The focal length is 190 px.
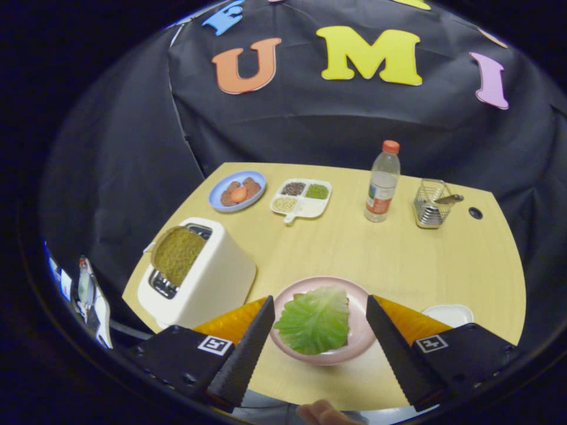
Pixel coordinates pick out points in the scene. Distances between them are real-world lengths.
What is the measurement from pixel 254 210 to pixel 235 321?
485mm

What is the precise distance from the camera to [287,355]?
234 millimetres

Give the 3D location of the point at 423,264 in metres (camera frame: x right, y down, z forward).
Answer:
(0.301, 0.135, 0.320)

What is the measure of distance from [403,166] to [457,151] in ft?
0.848

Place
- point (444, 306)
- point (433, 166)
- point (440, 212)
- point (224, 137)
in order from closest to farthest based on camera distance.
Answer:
point (444, 306) < point (440, 212) < point (433, 166) < point (224, 137)

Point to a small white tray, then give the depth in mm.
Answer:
(450, 314), 202 mm

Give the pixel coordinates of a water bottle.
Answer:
[383, 184]

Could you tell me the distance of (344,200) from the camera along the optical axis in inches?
20.77

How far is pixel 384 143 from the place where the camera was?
302 millimetres

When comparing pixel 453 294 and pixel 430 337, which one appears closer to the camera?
pixel 430 337

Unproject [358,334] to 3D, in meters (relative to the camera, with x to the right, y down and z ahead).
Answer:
(0.115, 0.248, 0.246)

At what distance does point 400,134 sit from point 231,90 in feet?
2.359

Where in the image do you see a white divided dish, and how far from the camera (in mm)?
[301,199], 537 mm

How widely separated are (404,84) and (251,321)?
76.7 cm

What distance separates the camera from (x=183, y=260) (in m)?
0.248

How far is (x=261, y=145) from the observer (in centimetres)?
80.2

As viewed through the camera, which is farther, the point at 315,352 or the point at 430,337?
the point at 315,352

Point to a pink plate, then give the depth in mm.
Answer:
(356, 345), 229 mm

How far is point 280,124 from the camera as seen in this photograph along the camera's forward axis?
69.9 cm

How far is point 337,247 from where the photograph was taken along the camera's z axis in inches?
16.35

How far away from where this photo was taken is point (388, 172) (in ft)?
1.089

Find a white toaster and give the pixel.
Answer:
(209, 283)

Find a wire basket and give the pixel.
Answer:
[429, 206]
